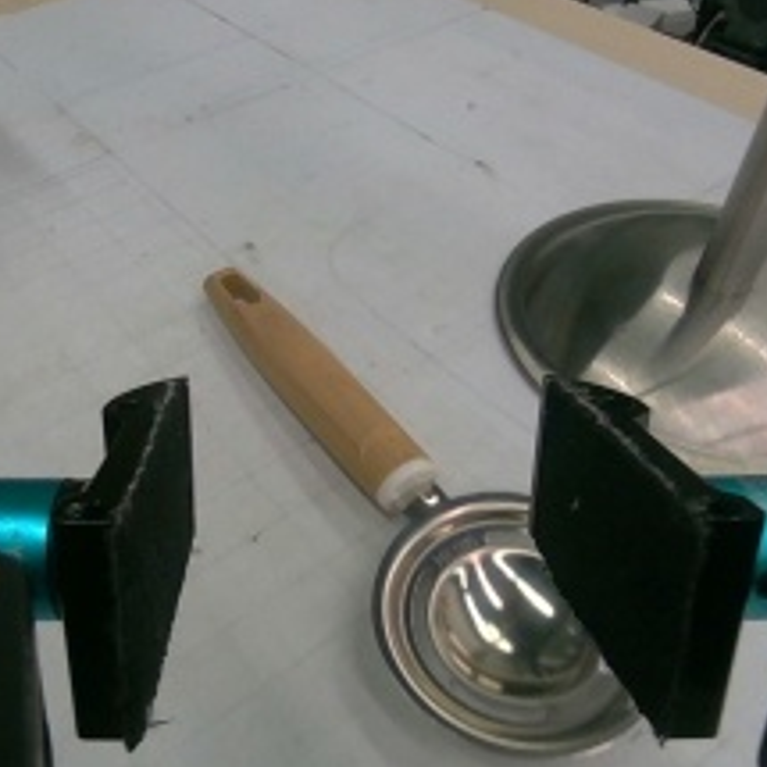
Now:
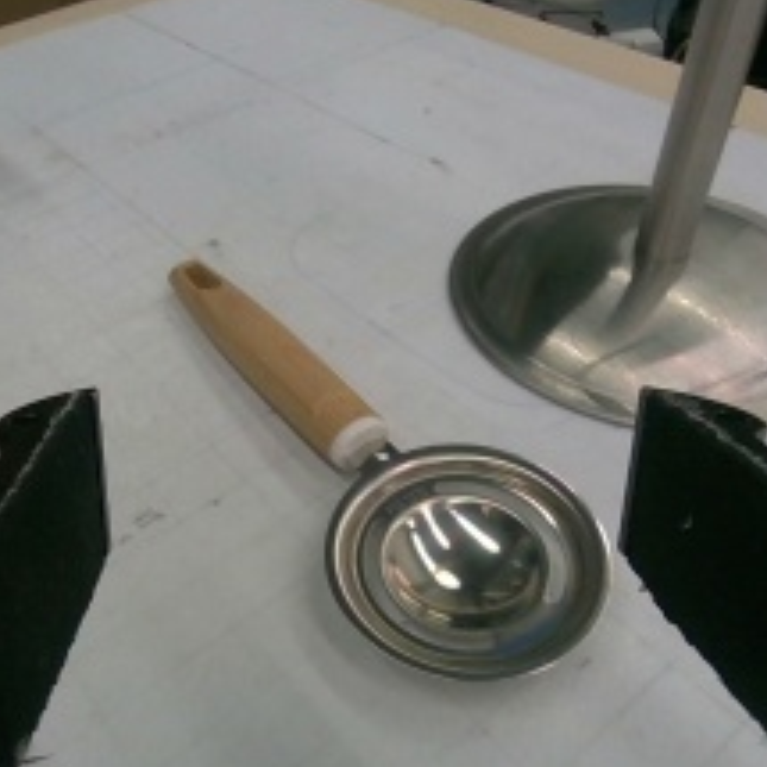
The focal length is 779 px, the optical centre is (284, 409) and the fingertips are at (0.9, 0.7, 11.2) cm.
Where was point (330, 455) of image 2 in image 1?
[377, 496]
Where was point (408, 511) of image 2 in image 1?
[457, 563]
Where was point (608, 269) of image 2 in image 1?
[653, 293]
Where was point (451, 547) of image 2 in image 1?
[504, 607]
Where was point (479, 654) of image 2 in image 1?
[529, 726]
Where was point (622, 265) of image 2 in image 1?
[671, 292]
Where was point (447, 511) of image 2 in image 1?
[499, 566]
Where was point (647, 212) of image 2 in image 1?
[714, 239]
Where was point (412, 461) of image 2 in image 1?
[462, 508]
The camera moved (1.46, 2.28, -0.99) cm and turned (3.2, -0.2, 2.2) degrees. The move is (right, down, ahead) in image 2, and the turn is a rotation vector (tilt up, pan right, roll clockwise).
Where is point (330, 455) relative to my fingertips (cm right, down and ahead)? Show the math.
Same point in image 1: (377, 496)
Lens distortion: small
Without the rotation = (377, 496) rotated by (-3.2, 0.2, -2.2) degrees = (385, 537)
Parallax in y = 537 − 455 = 82 px
Pixels from centre = 537 − 409 = 128 px
Depth = (focal length × move down − pixels from centre × move ahead) / parallax = (779 × 2.28 − 128 × (-0.99)) / 82 = (1776.12 − (-126.72)) / 82 = 1902.84 / 82 = 23.2 cm
Right of the camera = (x − centre x) × depth / focal length = (330 − 284) × 23.2 / 779 = 1.4 cm
Down from the camera = (y − centre y) × depth / focal length = (455 − 409) × 23.2 / 779 = 1.4 cm
Offset = (right, down, depth) − fingertips = (1.4, 1.4, 23.2) − (0.9, 0.7, 11.2) = (0.5, 0.7, 12.0) cm
Is that point where the fingertips would close? no
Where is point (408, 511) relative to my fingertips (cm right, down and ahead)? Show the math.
Same point in image 1: (457, 563)
Lens distortion: small
Without the rotation = (457, 563) rotated by (-3.2, 0.2, -2.2) degrees = (469, 602)
Parallax in y = 602 − 511 = 91 px
Pixels from centre = 602 − 409 = 193 px
Depth = (focal length × move down − pixels from centre × move ahead) / parallax = (779 × 2.28 − 193 × (-0.99)) / 91 = (1776.12 − (-191.07)) / 91 = 1967.19 / 91 = 21.6 cm
Right of the camera = (x − centre x) × depth / focal length = (408 − 284) × 21.6 / 779 = 3.4 cm
Down from the camera = (y − centre y) × depth / focal length = (511 − 409) × 21.6 / 779 = 2.8 cm
Offset = (right, down, depth) − fingertips = (3.4, 2.8, 21.6) − (0.9, 0.7, 11.2) = (2.5, 2.1, 10.4) cm
Is that point where the fingertips would close? no
